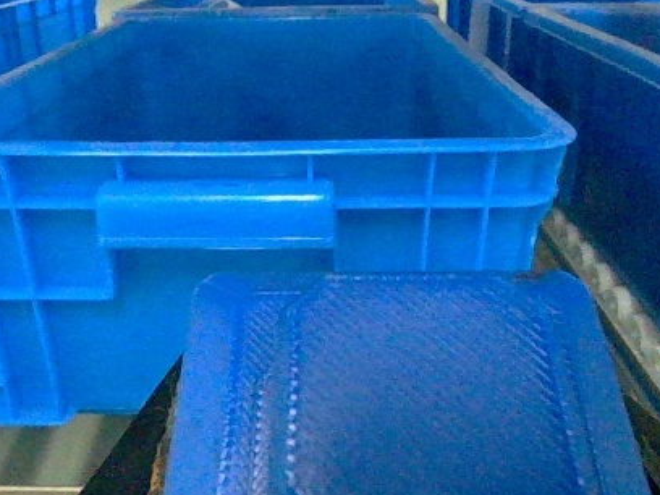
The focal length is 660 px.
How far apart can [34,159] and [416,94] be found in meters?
0.46

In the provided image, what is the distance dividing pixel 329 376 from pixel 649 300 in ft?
1.50

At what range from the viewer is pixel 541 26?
0.61 metres

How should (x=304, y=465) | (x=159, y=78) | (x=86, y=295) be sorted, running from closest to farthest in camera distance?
(x=304, y=465), (x=86, y=295), (x=159, y=78)

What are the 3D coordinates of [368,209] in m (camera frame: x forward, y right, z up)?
(0.286, 0.016, 0.017)

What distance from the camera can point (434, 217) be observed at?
0.948ft

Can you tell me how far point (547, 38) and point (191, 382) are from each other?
0.63 meters

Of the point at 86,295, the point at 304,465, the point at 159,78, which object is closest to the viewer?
the point at 304,465

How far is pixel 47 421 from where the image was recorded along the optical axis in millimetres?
343

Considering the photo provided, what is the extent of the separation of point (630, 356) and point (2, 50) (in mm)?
762

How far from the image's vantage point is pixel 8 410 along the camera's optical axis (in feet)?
1.11

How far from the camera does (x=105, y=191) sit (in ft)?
0.88

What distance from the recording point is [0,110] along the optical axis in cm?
38.1

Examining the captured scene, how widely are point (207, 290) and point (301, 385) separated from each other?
0.66 inches

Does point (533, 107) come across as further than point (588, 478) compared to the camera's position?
Yes

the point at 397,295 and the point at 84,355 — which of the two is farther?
the point at 84,355

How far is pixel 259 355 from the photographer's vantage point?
0.227 ft

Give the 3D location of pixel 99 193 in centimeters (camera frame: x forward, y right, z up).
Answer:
(26.7, -9.6, 2.3)

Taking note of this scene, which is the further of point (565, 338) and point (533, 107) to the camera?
point (533, 107)

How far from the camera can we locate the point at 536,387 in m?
0.07

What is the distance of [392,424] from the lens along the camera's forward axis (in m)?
0.07

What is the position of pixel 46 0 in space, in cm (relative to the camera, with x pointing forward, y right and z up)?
(87.7, -39.8, 34.6)

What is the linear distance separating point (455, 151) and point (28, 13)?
77.0 cm
